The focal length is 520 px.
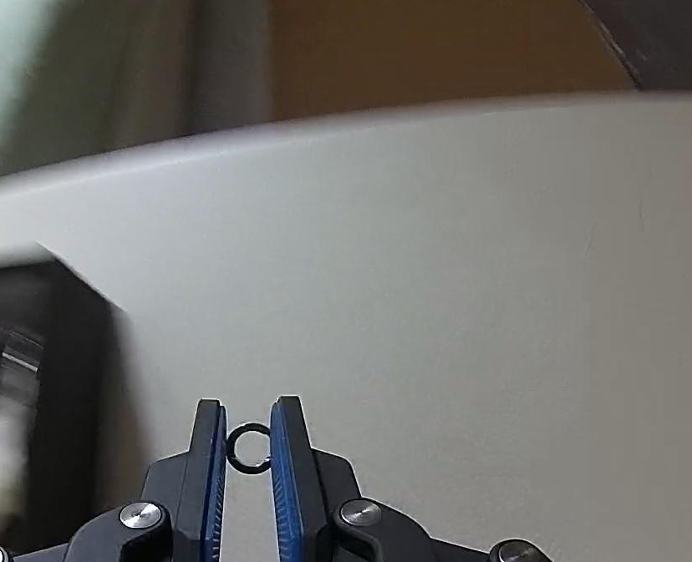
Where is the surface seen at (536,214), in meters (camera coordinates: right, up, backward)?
(0.085, 0.029, -0.216)

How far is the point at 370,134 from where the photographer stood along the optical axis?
247mm

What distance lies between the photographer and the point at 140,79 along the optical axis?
0.611 meters

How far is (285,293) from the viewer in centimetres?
21.6

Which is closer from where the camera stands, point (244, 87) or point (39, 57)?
point (39, 57)

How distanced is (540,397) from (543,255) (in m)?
0.059

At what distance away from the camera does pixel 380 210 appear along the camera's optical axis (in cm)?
22.8

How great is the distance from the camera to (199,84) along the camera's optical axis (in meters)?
0.912

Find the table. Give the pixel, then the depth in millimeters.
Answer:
(486, 296), 204 millimeters

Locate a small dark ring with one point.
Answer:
(251,427)

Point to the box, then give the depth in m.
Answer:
(77,379), 0.189 m

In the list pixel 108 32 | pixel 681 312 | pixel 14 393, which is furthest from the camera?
pixel 108 32

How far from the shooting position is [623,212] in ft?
0.685

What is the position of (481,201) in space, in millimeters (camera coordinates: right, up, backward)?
(61, 34, -222)

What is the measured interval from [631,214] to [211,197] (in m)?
0.200

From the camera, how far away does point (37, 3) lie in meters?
0.399

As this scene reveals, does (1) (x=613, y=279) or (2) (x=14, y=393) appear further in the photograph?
(1) (x=613, y=279)

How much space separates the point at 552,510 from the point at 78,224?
0.856 feet

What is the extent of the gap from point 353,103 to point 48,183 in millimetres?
649

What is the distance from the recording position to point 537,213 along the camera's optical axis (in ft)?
0.707
